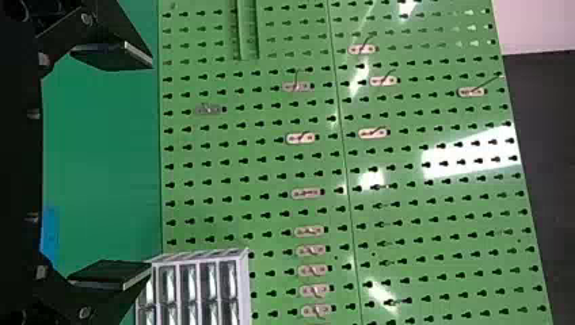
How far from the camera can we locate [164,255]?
675 mm

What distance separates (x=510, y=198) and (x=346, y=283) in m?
0.47

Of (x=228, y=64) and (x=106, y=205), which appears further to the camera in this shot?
(x=228, y=64)

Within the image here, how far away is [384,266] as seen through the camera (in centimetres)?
70.3

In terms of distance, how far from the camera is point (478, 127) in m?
0.81

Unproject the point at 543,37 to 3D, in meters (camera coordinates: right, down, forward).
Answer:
(0.953, -0.474, 1.080)

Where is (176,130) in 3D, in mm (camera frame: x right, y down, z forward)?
(-303, -94, 806)

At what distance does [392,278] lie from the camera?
0.70 metres

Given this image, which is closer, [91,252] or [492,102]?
[91,252]

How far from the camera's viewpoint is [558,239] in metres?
0.96

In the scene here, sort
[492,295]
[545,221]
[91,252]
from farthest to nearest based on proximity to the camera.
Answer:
[545,221], [492,295], [91,252]

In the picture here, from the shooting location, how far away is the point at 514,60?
1061mm

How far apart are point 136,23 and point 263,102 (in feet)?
1.20

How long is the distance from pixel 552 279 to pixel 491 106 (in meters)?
0.58

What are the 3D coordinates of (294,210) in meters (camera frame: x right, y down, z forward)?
(0.022, 0.123, 0.782)

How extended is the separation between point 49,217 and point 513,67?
1369mm

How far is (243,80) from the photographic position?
2.730 ft

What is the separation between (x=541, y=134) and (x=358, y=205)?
0.80m

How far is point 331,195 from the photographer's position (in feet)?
2.59

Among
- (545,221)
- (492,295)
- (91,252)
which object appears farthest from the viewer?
(545,221)

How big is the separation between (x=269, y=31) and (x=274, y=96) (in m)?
0.20

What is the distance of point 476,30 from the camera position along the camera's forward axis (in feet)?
2.84
